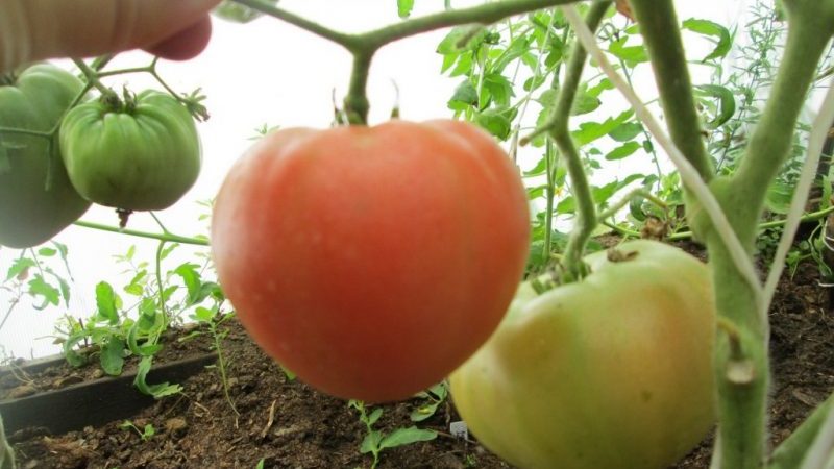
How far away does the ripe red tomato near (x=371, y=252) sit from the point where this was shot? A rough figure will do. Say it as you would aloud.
Three hundred seventeen millimetres.
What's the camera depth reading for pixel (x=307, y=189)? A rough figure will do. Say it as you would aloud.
Three hundred nineteen millimetres.
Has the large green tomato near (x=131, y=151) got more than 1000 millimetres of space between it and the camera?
No.
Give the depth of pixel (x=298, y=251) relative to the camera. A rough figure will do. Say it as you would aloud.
Three hundred eighteen millimetres.
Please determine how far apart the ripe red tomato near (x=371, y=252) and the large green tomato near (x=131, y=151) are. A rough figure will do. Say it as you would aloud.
Two hundred sixty-four millimetres.
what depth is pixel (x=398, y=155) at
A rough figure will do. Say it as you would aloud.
Three hundred twenty millimetres.
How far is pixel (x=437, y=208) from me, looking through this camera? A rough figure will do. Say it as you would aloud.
Three hundred nineteen millimetres.
